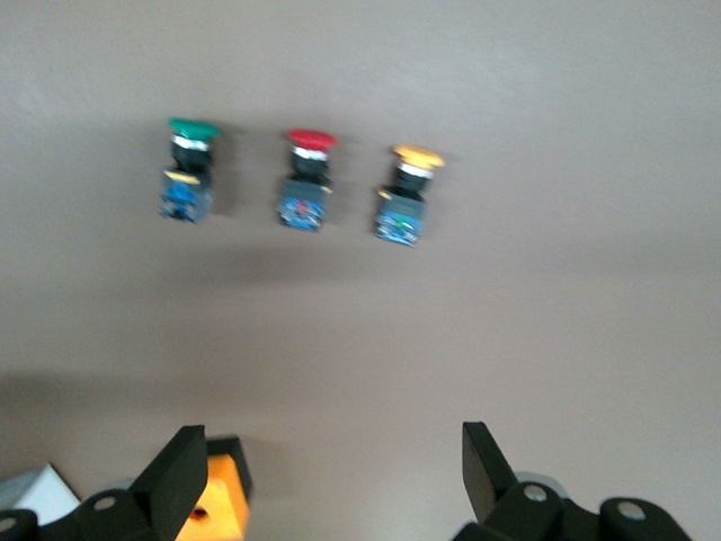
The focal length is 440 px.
The segment joining the point at column 670, row 459 and the green button at column 186, row 169 has a length of 60.2cm.
The segment joining the point at column 346, row 340 and the point at column 649, row 216 has a length of 30.7cm.
The segment joining the point at column 678, row 132 and the point at column 453, row 353 has a length of 28.1cm.
